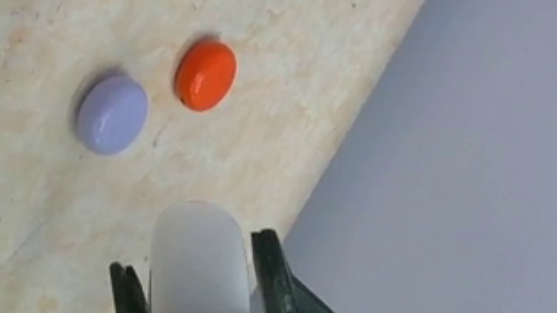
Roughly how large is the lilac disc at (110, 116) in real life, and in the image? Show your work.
Actual size: about 4.7 cm
Endpoints: (94, 149), (130, 78)
Size in pixels = sqrt((130 - 94)^2 + (149 - 78)^2) = 80 px
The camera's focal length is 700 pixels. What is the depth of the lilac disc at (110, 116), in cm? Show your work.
Distance = focal length * actual size / size in pixels = 700 * 4.7 / 80 = 41.1 cm
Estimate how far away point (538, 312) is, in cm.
74.8
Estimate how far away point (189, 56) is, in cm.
45.9
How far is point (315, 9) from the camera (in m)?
0.573
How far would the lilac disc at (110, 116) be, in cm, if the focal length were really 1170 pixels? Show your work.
Distance = focal length * actual size / size in pixels = 1170 * 4.7 / 80 = 68.7 cm
